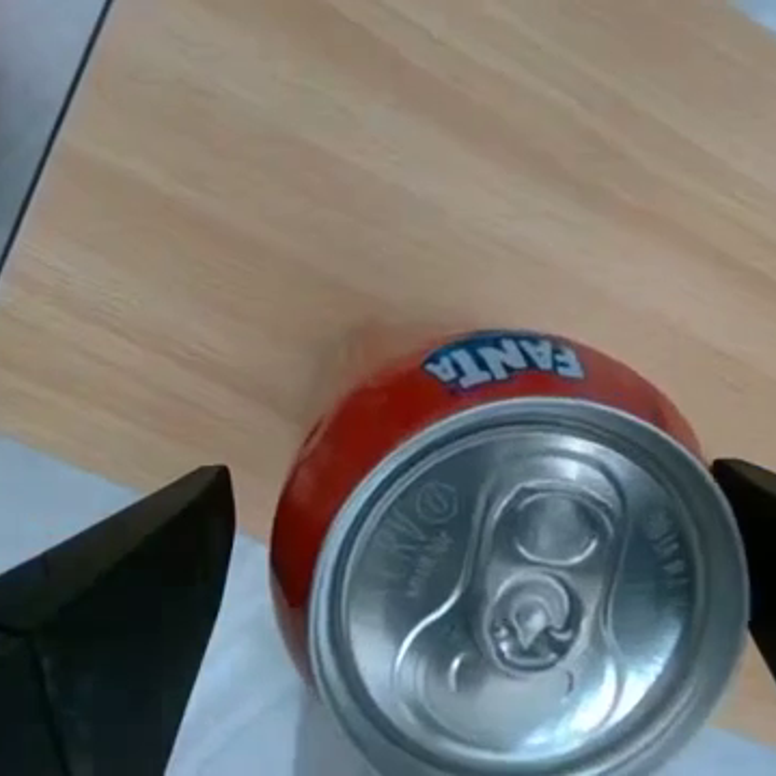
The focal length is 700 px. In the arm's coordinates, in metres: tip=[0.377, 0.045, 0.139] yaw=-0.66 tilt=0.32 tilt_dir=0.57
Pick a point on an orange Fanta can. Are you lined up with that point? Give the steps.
Orange Fanta can: pixel (511, 583)
Spot straight below the gripper: (470, 507)
Gap right in the image ≈ 0.001 m
Gap up in the image ≈ -0.004 m
Image right, in the arm's axes = (cos(yaw), sin(yaw)) = (cos(-0.66), sin(-0.66)) = (0.790, -0.613)
Image up, in the arm's axes = (-sin(yaw), cos(yaw)) = (0.613, 0.790)
Move = gap right × image right + gap up × image up = 0.001 × (0.790, -0.613) + (-0.004) × (0.613, 0.790) = (-0.002, -0.004) m
Goal = tip + move = (0.377, 0.045) + (-0.002, -0.004) = (0.375, 0.041) m
Distance to move = √((-0.002)² + (-0.004)²) = 0.004 m
Lined up (within 0.02 m)? 0.004 < 0.02, so yes
